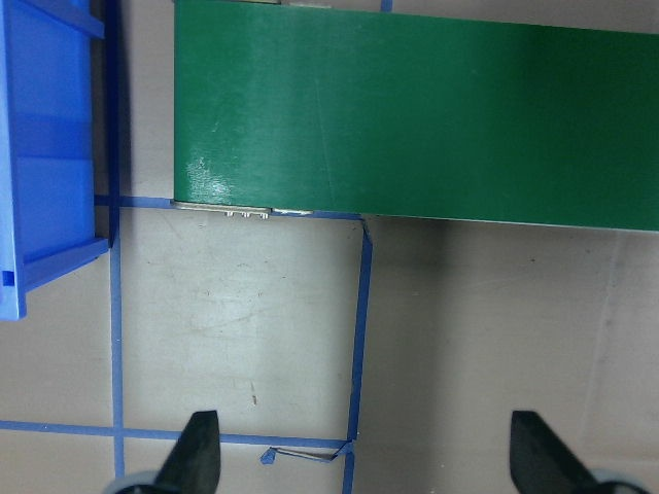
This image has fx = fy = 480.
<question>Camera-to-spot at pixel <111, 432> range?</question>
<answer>Around 493 mm</answer>
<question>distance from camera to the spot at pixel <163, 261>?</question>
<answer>Around 460 mm</answer>
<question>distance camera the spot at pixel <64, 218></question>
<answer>Around 393 mm</answer>
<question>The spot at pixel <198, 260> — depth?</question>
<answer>Around 460 mm</answer>
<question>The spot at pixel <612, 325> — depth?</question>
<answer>Around 477 mm</answer>
